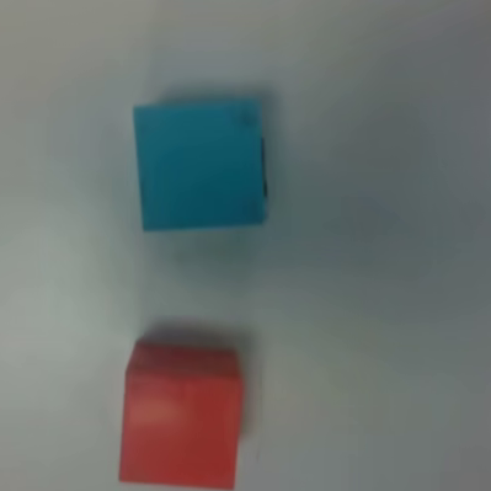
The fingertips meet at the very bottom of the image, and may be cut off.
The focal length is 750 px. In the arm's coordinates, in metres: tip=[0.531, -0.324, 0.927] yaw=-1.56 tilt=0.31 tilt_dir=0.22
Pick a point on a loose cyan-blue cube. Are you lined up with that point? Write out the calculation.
Loose cyan-blue cube: at (201, 164)
Spot straight below the gripper: (206, 332)
Offset right in the image ≈ -0.002 m
Offset up in the image ≈ 0.060 m
Image right, in the arm's axes = (cos(yaw), sin(yaw)) = (cos(-1.56), sin(-1.56)) = (0.011, -1.000)
Image up, in the arm's axes = (-sin(yaw), cos(yaw)) = (1.000, 0.011)
Move = offset right × image right + offset up × image up = -0.002 × (0.011, -1.000) + 0.060 × (1.000, 0.011) = (0.060, 0.003) m
Goal = tip + move = (0.531, -0.324) + (0.060, 0.003) = (0.591, -0.321) m
Distance to move = √(0.060² + 0.003²) = 0.060 m
Lined up (within 0.02 m)? 0.060 ≥ 0.02, so no
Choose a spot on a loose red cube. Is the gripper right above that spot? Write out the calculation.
Loose red cube: at (180, 416)
Spot straight below the gripper: (206, 332)
Offset right in the image ≈ -0.009 m
Offset up in the image ≈ -0.024 m
Image right, in the arm's axes = (cos(yaw), sin(yaw)) = (cos(-1.56), sin(-1.56)) = (0.011, -1.000)
Image up, in the arm's axes = (-sin(yaw), cos(yaw)) = (1.000, 0.011)
Move = offset right × image right + offset up × image up = -0.009 × (0.011, -1.000) + (-0.024) × (1.000, 0.011) = (-0.024, 0.009) m
Goal = tip + move = (0.531, -0.324) + (-0.024, 0.009) = (0.507, -0.315) m
Distance to move = √((-0.024)² + 0.009²) = 0.026 m
Lined up (within 0.02 m)? 0.026 ≥ 0.02, so no
